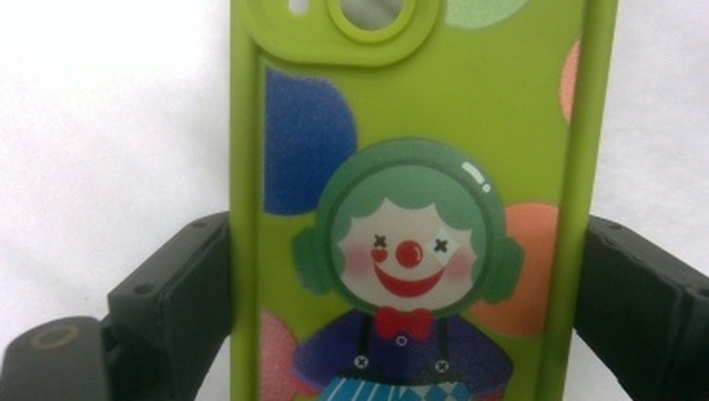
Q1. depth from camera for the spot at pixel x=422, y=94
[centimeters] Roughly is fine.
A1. 8cm

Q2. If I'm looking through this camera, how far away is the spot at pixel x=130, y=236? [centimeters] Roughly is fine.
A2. 12cm

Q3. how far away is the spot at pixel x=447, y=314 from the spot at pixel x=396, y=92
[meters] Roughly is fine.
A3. 0.04m

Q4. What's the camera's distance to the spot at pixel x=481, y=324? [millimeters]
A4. 81mm

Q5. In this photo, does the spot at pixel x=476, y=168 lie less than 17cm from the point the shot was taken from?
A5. Yes

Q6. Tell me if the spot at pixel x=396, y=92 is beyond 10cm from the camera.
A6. No

